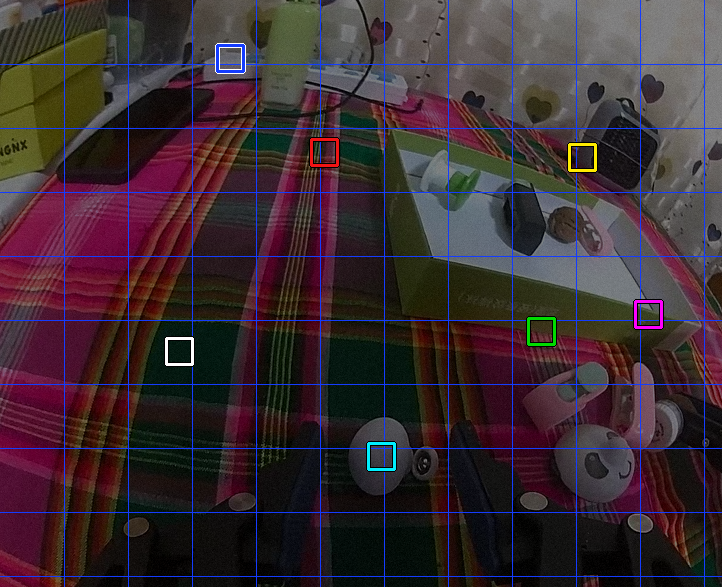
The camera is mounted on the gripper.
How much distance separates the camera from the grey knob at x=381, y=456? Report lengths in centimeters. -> 10.3 centimetres
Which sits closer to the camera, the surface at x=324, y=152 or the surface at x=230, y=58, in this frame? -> the surface at x=324, y=152
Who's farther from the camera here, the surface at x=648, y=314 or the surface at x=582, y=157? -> the surface at x=582, y=157
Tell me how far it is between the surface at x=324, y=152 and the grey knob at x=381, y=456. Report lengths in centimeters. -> 23.1 centimetres
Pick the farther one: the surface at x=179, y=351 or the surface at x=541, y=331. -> the surface at x=541, y=331
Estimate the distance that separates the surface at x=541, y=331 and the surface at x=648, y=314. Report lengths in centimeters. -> 7.9 centimetres
